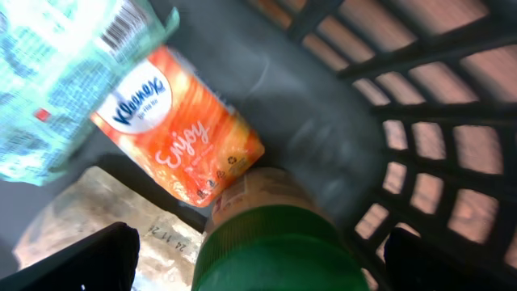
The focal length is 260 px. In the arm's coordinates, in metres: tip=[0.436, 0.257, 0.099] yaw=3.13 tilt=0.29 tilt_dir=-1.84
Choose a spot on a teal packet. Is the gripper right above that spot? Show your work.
Teal packet: at (76, 43)
Going straight down, the gripper lands at: (257, 239)
Error right in the image ≈ -0.086 m
Error up in the image ≈ 0.077 m
Image right, in the arm's axes = (cos(yaw), sin(yaw)) = (cos(3.13), sin(3.13)) = (-1.000, 0.012)
Image up, in the arm's axes = (-sin(yaw), cos(yaw)) = (-0.012, -1.000)
Move = error right * image right + error up * image up = -0.086 * (-1.000, 0.012) + 0.077 * (-0.012, -1.000) = (0.085, -0.078) m
Goal = tip + move = (0.436, 0.257) + (0.085, -0.078) = (0.521, 0.179) m
Length of the move = sqrt(0.085^2 + (-0.078)^2) = 0.115 m
Lined up (within 0.02 m)? 0.115 >= 0.02, so no
